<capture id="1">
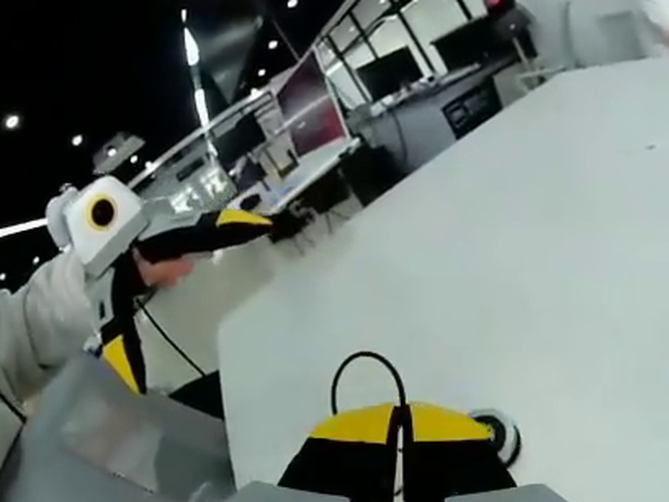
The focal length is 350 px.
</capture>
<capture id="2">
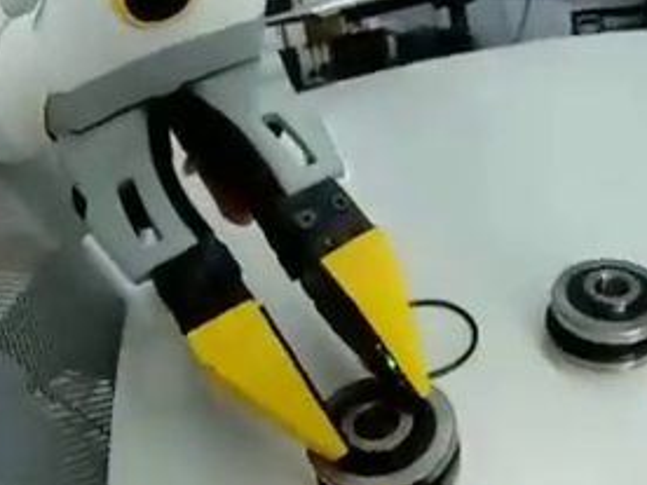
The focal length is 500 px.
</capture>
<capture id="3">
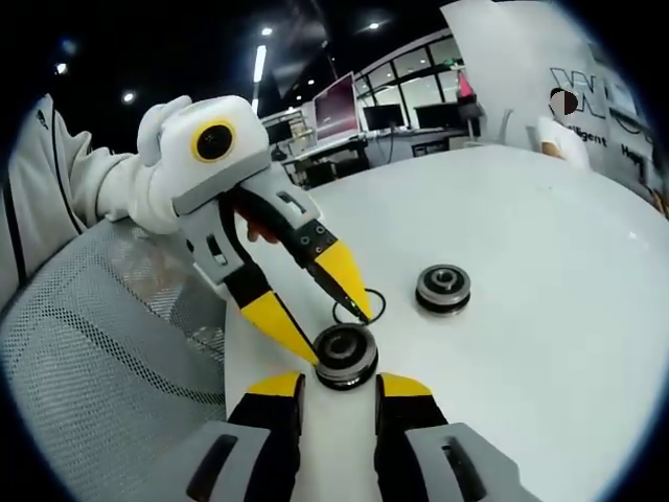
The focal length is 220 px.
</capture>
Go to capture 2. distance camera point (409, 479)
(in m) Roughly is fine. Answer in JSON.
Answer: {"answer_m": 0.11}
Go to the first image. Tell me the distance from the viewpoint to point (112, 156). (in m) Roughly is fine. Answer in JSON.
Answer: {"answer_m": 3.93}
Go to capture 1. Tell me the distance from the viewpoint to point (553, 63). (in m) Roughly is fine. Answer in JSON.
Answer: {"answer_m": 1.70}
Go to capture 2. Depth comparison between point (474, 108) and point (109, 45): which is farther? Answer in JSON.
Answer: {"answer": "point (474, 108)"}
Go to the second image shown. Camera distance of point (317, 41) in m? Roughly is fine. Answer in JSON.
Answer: {"answer_m": 3.95}
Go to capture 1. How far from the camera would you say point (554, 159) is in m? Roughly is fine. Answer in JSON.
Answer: {"answer_m": 0.41}
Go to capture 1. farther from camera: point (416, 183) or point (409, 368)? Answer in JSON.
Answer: {"answer": "point (416, 183)"}
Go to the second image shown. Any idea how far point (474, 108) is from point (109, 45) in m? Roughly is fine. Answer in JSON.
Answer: {"answer_m": 0.35}
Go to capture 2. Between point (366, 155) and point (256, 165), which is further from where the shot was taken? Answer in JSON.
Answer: {"answer": "point (366, 155)"}
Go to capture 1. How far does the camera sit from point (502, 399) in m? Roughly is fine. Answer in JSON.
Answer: {"answer_m": 0.19}
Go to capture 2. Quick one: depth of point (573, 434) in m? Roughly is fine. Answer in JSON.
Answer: {"answer_m": 0.12}
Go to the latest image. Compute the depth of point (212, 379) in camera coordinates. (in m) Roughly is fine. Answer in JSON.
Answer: {"answer_m": 0.18}
